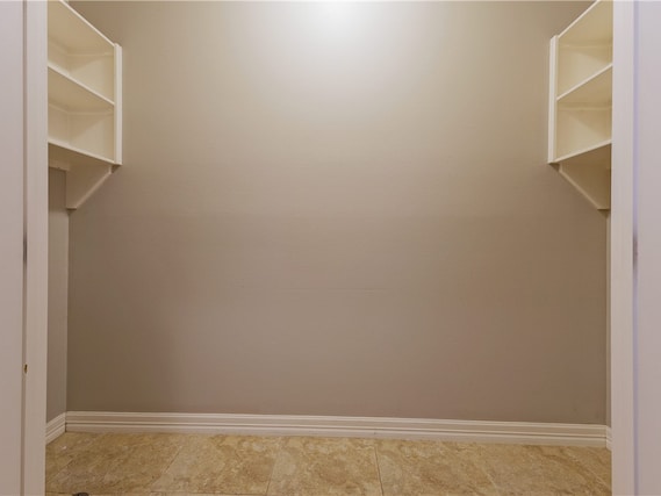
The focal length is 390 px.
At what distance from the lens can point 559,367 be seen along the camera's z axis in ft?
7.62

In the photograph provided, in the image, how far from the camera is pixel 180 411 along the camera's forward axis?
2368 millimetres

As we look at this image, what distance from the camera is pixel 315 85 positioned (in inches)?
92.6

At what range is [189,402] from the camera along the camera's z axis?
2370 mm

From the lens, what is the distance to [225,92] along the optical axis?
2.37 m

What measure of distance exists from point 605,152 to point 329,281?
5.40 feet

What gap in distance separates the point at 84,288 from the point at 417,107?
2359 mm

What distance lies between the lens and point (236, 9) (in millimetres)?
2349

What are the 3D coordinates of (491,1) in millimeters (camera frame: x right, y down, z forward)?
(966, -1473, 2312)

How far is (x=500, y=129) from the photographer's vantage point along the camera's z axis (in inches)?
91.8

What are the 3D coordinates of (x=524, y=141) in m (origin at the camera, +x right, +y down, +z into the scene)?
(1.17, -0.64, 2.33)

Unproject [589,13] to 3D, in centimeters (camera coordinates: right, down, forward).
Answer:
(134, -122, 201)

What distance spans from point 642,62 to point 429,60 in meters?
1.66

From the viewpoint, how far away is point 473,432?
231 cm

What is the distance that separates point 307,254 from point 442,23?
63.6 inches

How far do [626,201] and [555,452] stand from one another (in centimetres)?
194

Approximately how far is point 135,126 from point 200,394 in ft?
5.61

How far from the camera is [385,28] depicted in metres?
2.33
